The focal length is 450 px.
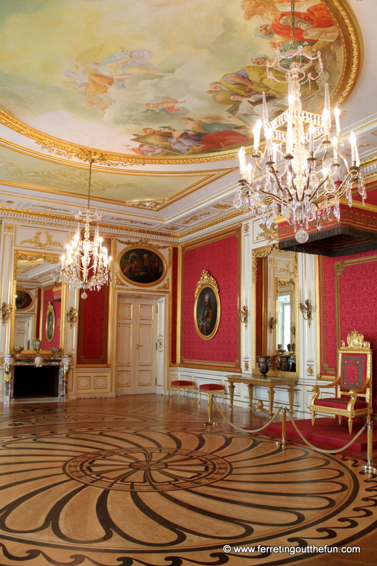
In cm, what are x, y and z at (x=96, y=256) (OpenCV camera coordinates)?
(-167, -48, 817)

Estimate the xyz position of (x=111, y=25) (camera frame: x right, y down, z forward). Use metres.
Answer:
(-0.78, -2.62, 4.60)

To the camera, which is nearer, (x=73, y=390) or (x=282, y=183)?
(x=282, y=183)

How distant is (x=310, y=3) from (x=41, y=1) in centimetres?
254

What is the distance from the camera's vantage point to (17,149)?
771 cm

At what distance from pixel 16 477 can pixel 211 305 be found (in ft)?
24.0

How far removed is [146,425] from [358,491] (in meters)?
3.96

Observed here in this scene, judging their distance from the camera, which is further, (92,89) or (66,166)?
(66,166)

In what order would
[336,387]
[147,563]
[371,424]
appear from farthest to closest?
[336,387], [371,424], [147,563]

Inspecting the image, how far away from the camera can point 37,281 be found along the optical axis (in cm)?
1076

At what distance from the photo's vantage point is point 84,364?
11.2 m

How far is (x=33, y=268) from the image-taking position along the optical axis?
10.8m

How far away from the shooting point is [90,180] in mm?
9203

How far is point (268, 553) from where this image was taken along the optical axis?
2941 mm

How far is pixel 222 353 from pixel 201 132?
5.50 m

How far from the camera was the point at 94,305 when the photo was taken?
11.5 m

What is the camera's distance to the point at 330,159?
720 cm

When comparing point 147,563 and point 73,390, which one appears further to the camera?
point 73,390

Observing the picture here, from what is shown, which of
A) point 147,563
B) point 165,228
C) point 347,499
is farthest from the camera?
point 165,228

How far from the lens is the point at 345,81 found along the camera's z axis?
17.8 feet

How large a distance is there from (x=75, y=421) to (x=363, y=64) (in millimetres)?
6693

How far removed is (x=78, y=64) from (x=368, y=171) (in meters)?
4.84

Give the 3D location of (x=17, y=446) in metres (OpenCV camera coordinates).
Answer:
(-2.21, 2.10, 5.82)
